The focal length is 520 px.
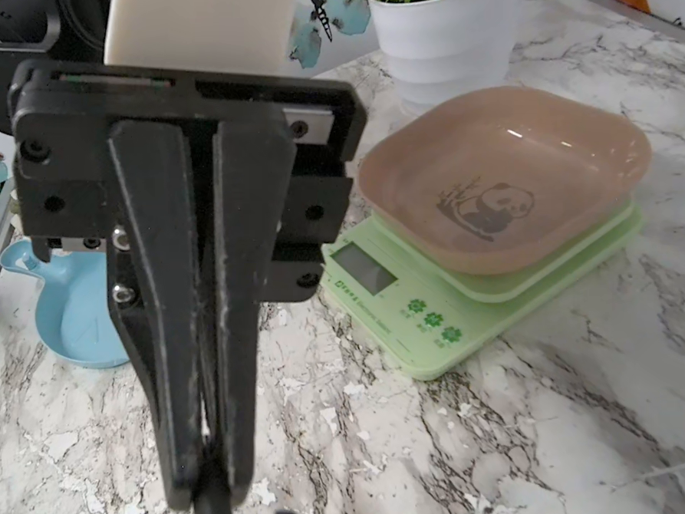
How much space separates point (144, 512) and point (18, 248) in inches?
12.26

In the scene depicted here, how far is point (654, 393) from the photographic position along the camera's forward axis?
325 mm

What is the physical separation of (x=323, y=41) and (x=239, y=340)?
2.182 ft

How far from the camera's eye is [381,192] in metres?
0.393

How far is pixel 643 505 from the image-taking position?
0.944 feet

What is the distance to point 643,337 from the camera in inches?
13.71

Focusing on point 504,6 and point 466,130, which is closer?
point 466,130

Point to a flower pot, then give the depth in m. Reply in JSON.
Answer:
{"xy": [448, 37], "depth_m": 0.463}

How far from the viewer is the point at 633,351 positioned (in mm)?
343

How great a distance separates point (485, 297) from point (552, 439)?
0.078m

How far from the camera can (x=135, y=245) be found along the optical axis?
0.340ft

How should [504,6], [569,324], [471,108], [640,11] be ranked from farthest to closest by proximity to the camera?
[640,11] > [504,6] > [471,108] > [569,324]

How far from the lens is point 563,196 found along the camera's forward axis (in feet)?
1.234

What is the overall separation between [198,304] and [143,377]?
0.031 m

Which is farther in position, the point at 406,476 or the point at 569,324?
the point at 569,324

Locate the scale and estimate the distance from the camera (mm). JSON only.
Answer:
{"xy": [413, 308], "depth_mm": 360}

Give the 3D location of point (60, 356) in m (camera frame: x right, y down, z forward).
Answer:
(-0.232, 0.078, 0.383)

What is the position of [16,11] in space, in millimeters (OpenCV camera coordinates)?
(-121, -87, 168)

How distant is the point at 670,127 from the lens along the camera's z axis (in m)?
0.467
